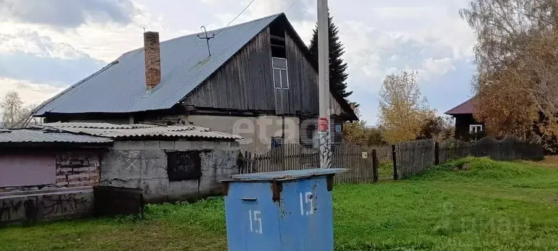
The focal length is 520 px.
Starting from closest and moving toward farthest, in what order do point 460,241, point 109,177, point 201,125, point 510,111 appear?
point 460,241 → point 109,177 → point 201,125 → point 510,111

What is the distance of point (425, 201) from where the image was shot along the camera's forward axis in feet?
40.7

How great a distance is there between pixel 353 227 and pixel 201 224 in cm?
304

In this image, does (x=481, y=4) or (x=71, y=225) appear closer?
(x=71, y=225)

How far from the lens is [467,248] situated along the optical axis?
7.11 meters

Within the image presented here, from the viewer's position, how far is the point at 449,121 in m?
44.6

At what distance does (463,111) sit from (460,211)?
34070 mm

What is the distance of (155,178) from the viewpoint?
13771mm

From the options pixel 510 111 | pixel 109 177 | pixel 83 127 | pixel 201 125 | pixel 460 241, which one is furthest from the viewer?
pixel 510 111

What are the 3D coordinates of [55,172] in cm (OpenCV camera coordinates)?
(-512, 109, 1199)

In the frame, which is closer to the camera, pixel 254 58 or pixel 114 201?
pixel 114 201

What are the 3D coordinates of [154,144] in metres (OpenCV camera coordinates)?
(-3.27, 0.50, 13.77)

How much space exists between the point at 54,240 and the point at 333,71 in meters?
34.5

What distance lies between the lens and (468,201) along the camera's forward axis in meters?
12.4

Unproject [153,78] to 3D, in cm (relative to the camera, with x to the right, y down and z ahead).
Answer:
(-526, -199, 2192)

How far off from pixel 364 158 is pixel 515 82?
1518 centimetres

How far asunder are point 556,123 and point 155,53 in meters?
22.0

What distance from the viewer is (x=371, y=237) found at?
8254 mm

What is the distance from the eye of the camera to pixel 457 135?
139 ft

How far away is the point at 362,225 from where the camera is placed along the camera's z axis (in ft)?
30.5

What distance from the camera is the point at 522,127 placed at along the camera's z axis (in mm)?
30646

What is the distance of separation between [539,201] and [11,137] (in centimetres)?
1215

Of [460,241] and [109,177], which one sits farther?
[109,177]
